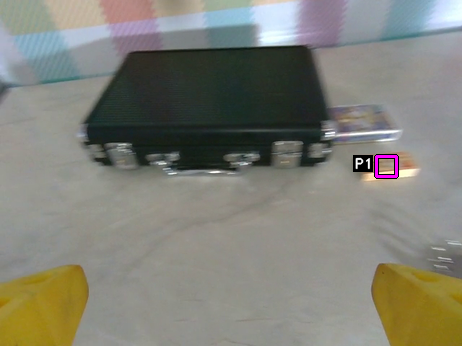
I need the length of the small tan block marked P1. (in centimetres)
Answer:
roughly 6.5 cm
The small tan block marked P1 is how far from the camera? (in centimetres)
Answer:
roughly 33.0 cm
